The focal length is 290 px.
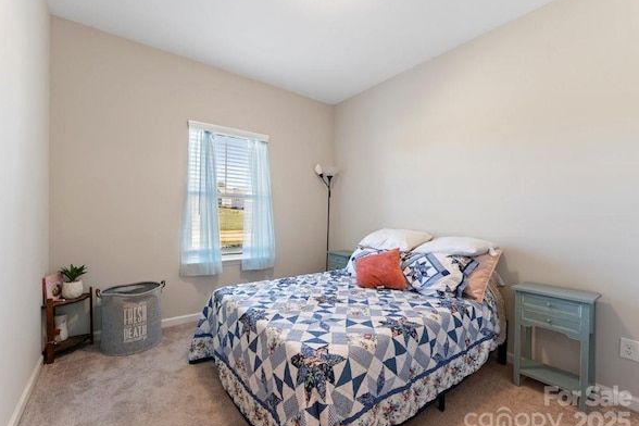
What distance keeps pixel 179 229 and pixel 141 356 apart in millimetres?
1190

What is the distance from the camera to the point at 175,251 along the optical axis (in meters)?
2.89

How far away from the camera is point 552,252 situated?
217cm

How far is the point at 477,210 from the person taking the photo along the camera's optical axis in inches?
102

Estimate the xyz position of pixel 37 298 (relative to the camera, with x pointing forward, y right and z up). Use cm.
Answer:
(200, -205, -62)

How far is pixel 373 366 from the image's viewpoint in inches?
51.1

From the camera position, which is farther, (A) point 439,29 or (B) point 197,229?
(B) point 197,229

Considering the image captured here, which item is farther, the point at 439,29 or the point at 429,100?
the point at 429,100

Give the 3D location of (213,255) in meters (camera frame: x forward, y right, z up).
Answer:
(3.04, -1.14, -0.46)

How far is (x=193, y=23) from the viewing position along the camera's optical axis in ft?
7.91

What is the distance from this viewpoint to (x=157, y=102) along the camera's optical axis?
2778mm

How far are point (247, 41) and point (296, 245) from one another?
2.33 m

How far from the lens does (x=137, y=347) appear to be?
232 centimetres

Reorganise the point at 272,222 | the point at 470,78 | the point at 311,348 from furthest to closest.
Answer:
the point at 272,222 → the point at 470,78 → the point at 311,348

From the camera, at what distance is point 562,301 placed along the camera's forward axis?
6.15ft

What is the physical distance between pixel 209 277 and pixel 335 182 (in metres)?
2.07

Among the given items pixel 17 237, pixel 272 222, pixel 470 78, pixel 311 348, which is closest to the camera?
pixel 311 348

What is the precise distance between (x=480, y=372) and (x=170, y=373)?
7.56 ft

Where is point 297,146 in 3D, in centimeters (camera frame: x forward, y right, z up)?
(379, -30, 87)

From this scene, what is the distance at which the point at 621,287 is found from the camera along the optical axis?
188 centimetres

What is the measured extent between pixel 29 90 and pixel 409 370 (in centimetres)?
279

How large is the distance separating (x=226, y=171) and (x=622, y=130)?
129 inches
